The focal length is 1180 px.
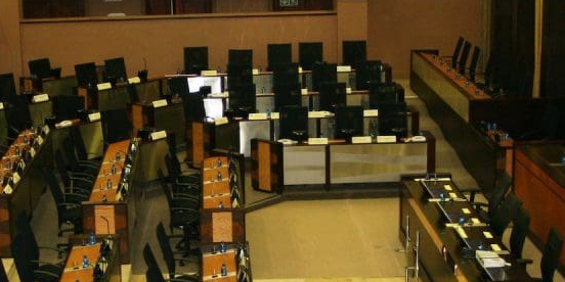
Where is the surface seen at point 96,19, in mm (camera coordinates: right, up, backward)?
(-3483, 2278, -21943)

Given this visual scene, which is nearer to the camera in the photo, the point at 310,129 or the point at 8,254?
the point at 8,254

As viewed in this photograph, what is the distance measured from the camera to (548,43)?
54.9 ft

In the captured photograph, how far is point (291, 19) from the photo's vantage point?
865 inches

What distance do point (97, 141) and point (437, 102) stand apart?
212 inches

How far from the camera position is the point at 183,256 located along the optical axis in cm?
1324

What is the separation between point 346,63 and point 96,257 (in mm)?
10716

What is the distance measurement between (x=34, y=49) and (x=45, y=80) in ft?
7.12

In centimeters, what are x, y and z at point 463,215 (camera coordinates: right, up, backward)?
(181, -75, -1203)

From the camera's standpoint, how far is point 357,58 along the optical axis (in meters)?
21.1

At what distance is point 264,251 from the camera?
44.6 feet

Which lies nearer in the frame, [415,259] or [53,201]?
[415,259]

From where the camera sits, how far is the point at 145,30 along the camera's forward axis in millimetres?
22013

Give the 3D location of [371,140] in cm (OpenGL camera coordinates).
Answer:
(115, 1, -1550)

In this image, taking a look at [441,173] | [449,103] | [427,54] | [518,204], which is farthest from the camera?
[427,54]

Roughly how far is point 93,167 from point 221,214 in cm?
324

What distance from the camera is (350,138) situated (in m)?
15.6

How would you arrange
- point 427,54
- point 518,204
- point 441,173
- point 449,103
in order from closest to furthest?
point 518,204
point 441,173
point 449,103
point 427,54

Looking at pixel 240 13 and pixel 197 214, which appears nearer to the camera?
pixel 197 214

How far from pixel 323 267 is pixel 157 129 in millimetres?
5503

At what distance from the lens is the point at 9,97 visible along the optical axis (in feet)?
59.7

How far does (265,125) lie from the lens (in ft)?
54.8

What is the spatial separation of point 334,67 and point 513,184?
5840mm
